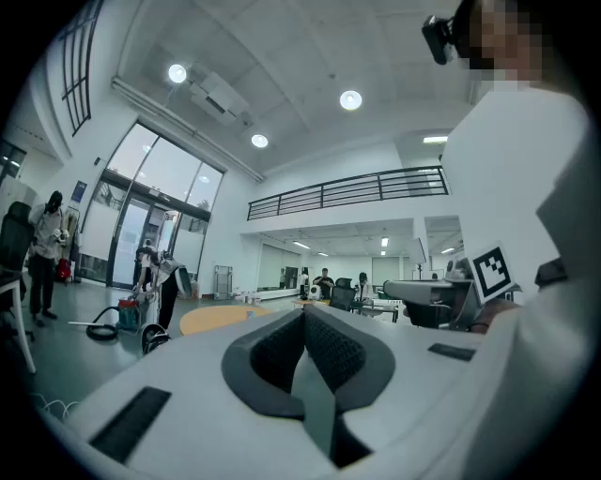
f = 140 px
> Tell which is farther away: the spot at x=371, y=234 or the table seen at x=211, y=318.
The spot at x=371, y=234.
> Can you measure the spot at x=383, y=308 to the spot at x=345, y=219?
Approx. 1.96 meters.
